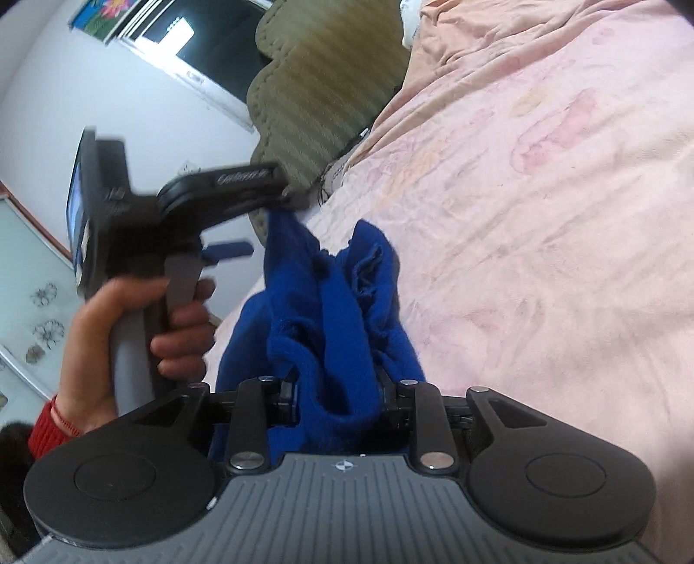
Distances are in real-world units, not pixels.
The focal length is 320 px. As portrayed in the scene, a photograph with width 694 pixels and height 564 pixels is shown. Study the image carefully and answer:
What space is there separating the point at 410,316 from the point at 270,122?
54.09 inches

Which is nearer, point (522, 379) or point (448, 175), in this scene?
point (522, 379)

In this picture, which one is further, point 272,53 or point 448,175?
point 272,53

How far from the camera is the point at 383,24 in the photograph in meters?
1.133

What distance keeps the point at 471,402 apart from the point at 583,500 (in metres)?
0.044

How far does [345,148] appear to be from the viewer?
4.411ft

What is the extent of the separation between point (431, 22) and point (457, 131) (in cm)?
43.4

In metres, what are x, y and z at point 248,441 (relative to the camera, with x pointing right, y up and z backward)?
(-0.020, -0.032, -0.062)

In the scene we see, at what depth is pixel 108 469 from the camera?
0.043m

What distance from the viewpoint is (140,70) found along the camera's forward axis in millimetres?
1098

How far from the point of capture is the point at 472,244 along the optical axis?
6.24 inches

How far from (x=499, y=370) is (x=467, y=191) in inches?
5.25

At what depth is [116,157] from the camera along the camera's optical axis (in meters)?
0.161

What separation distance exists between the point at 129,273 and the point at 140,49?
1742mm

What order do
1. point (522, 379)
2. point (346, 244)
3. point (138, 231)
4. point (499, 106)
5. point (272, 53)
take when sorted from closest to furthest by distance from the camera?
point (522, 379), point (138, 231), point (499, 106), point (346, 244), point (272, 53)

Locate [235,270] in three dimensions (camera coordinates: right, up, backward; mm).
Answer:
(-520, 100, -1511)

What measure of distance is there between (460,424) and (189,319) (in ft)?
0.564

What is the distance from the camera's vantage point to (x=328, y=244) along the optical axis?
40.0cm

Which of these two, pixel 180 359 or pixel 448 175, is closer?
pixel 180 359

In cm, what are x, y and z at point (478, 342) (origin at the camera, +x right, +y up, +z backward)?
(5.3, -2.0, -11.7)

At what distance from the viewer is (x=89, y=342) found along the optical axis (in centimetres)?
13.2

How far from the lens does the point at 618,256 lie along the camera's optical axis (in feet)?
0.257

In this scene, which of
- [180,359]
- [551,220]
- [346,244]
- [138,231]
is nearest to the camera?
[551,220]
